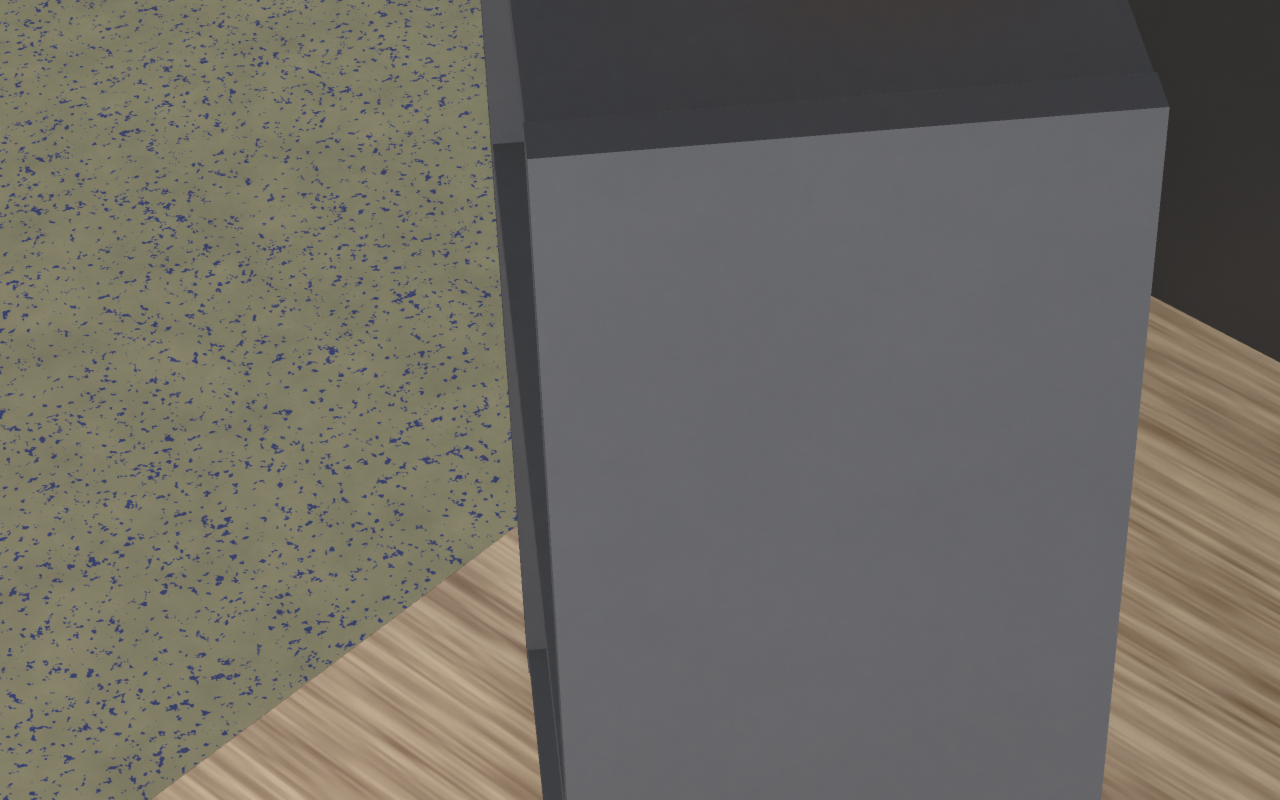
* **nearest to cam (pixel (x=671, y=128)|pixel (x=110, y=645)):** pixel (x=671, y=128)
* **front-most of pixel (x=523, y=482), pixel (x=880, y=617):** pixel (x=880, y=617)
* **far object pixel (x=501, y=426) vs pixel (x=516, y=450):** pixel (x=501, y=426)
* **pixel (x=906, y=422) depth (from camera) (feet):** 2.8
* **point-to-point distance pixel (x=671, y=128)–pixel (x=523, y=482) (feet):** 1.8
